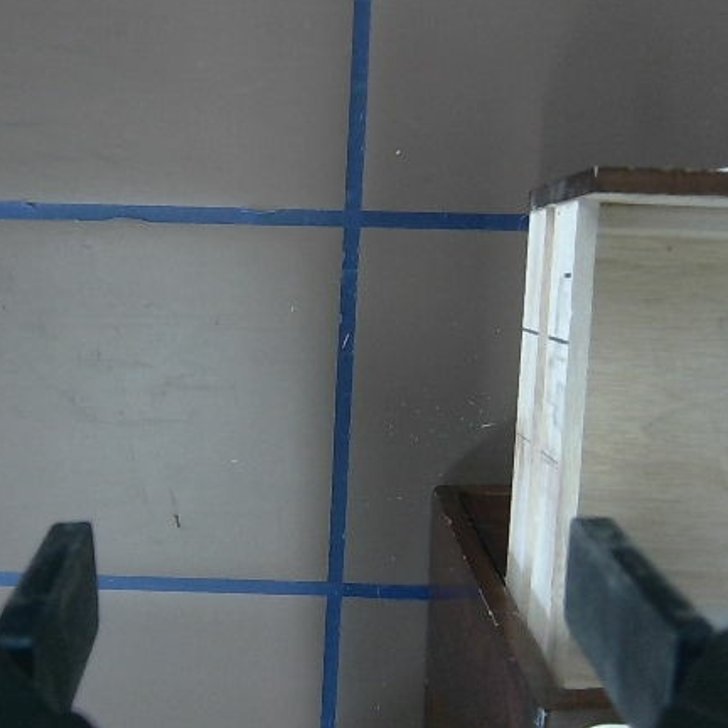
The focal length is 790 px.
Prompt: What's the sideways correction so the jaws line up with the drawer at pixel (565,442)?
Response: right: 10.0 cm

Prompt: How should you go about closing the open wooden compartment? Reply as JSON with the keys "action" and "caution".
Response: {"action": "push its front panel slowly and straight in", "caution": "keep the gripper fingers clear of the gap as it closes"}

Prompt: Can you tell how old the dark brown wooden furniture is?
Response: No, I can't tell its age.

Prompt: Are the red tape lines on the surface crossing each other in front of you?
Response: They cross, but they're blue.

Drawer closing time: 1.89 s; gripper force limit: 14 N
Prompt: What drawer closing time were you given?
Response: The drawer closing time I was given is 1.89 s.

